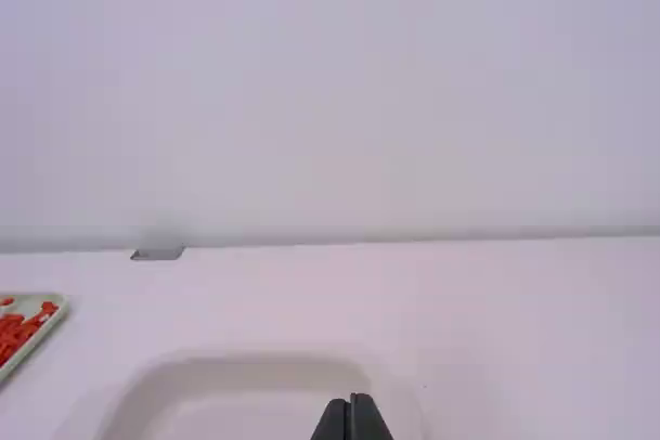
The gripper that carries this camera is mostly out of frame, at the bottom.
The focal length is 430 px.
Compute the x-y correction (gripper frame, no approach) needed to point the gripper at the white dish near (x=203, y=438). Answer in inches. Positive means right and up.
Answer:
-4.3, -7.0
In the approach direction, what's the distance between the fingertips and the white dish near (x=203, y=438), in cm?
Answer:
15.4
